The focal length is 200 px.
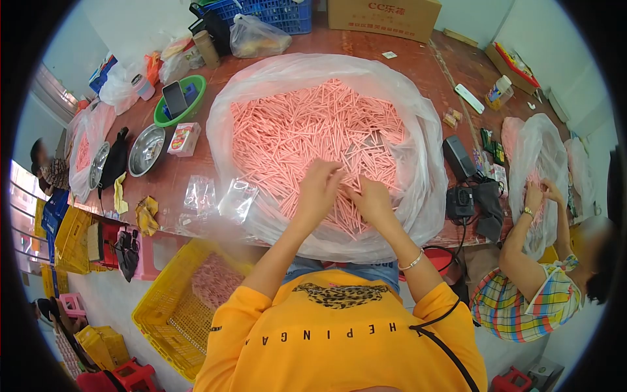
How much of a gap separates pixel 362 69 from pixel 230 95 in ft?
0.94

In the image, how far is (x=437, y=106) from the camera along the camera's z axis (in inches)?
22.06

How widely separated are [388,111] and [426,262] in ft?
1.35

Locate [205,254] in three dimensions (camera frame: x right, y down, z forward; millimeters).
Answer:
(-576, 296, 877)

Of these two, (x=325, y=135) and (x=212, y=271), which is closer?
(x=325, y=135)

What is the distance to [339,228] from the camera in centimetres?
45.4

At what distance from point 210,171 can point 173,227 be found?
0.20m

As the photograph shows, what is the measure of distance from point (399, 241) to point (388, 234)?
0.02 meters

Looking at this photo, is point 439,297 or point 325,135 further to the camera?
point 325,135

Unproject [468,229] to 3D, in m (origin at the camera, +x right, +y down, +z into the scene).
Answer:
(0.436, 0.096, 0.455)

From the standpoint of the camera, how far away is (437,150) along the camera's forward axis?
1.362 feet

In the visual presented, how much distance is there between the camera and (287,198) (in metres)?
0.48

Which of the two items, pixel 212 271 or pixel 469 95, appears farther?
pixel 212 271

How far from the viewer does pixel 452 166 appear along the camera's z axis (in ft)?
1.61

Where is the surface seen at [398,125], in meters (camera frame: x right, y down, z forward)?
(0.230, -0.206, 0.519)

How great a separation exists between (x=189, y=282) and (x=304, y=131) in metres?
0.94

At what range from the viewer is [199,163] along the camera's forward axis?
20.49 inches

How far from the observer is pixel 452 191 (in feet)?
1.44

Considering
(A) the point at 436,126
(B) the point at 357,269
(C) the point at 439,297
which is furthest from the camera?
(B) the point at 357,269

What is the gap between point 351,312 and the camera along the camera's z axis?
0.25 m

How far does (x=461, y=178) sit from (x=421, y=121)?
0.21m

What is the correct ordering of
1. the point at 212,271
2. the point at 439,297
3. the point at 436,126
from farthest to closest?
the point at 212,271
the point at 436,126
the point at 439,297

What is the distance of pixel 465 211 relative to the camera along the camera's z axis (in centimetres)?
42.3
